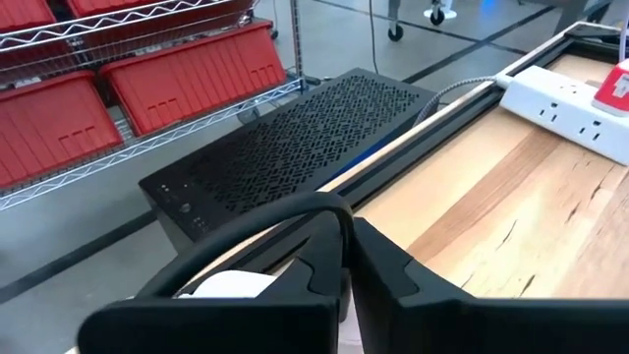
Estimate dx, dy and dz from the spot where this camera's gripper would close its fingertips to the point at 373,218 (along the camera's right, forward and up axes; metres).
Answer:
(0.037, 0.155, -0.013)

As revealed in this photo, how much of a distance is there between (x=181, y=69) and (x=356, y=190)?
3.033 feet

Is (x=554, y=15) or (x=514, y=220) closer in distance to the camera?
(x=514, y=220)

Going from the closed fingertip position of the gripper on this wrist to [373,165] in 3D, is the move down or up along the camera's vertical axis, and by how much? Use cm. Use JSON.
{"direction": "up", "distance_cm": 3.2}

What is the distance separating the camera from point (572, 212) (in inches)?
10.27

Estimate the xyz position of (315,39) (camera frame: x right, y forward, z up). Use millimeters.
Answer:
(-8, 2503, 1107)

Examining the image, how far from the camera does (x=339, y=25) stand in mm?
2736

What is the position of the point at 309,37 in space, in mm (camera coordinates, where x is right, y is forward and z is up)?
(-64, 2548, 1144)

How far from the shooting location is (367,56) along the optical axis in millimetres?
2208

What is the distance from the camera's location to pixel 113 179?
4.694 ft

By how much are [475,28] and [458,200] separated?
2824 mm

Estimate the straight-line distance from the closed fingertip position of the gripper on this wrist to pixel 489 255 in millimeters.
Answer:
176

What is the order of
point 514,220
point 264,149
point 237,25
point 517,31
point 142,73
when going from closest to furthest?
point 514,220 < point 264,149 < point 142,73 < point 237,25 < point 517,31

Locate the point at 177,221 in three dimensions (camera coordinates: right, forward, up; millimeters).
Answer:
(-206, 470, -61)

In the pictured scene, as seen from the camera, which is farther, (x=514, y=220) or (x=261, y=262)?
(x=514, y=220)

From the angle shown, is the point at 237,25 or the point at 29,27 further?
the point at 237,25

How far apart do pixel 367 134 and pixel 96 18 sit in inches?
26.55

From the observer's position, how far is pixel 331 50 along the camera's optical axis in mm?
2318

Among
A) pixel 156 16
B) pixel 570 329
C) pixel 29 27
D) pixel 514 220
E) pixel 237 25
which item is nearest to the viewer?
pixel 570 329

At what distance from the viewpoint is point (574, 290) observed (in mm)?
212

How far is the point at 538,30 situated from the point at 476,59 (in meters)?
0.836

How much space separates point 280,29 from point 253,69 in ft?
5.859

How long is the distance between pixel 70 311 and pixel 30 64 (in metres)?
0.727

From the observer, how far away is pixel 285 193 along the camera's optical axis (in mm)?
506

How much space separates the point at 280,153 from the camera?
1.902ft

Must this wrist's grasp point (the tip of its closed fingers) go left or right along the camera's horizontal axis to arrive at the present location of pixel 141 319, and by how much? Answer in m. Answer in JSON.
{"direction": "left", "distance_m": 0.029}

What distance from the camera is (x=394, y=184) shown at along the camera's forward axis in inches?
11.57
